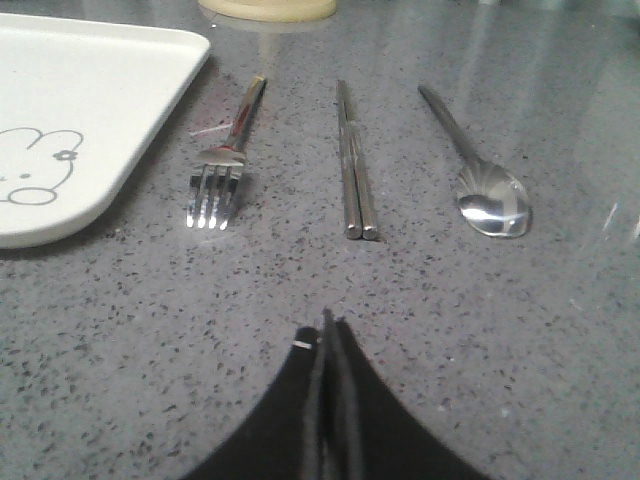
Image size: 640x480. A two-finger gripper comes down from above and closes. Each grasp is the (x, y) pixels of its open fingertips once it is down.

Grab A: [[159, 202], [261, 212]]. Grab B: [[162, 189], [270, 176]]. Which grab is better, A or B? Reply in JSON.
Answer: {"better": "B", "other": "slips"}

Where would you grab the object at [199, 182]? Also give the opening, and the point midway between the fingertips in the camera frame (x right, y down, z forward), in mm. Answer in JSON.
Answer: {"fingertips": [[170, 179], [266, 186]], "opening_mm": 46, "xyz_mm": [-48, -22, 239]}

